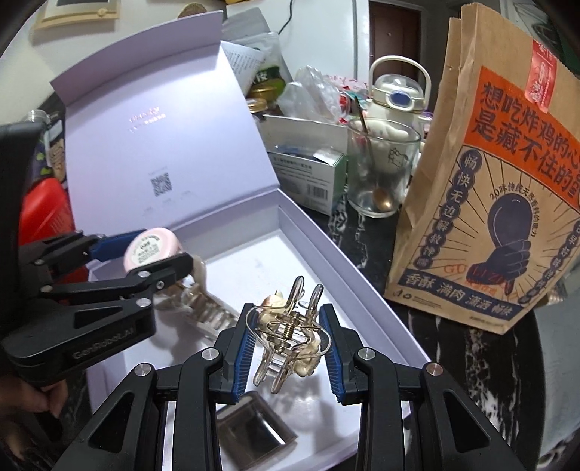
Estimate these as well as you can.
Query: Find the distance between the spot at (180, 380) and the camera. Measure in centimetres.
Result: 5.7
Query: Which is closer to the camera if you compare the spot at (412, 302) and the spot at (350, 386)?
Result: spot at (350, 386)
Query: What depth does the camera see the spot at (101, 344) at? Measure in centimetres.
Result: 6.5
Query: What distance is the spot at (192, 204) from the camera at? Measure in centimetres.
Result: 20.5
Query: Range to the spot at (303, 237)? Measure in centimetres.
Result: 21.7
